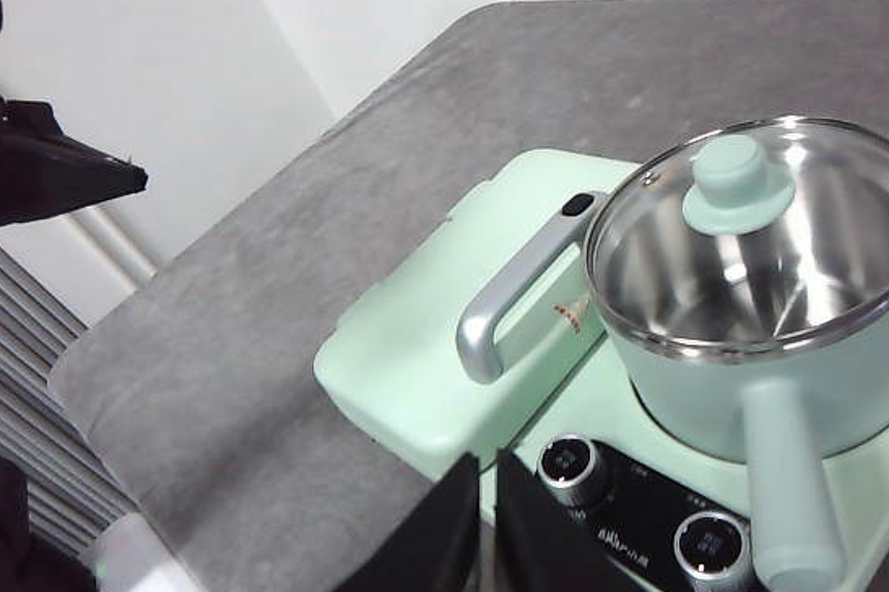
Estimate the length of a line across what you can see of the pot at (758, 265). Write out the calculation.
Actual span ≈ 17.6 cm
Edge pixels: (664, 429), (874, 133)
Span in pixels = √((874 - 664)² + (429 - 133)²) = 363 px
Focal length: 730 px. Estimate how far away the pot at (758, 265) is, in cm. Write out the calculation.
Distance = focal length × actual span / span in pixels = 730 × 17.6 / 363 = 35.4 cm
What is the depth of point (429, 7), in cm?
121.5
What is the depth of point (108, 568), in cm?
57.0
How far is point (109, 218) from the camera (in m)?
1.48
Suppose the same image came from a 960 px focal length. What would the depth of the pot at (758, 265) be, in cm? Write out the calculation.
Distance = focal length × actual span / span in pixels = 960 × 17.6 / 363 = 46.5 cm
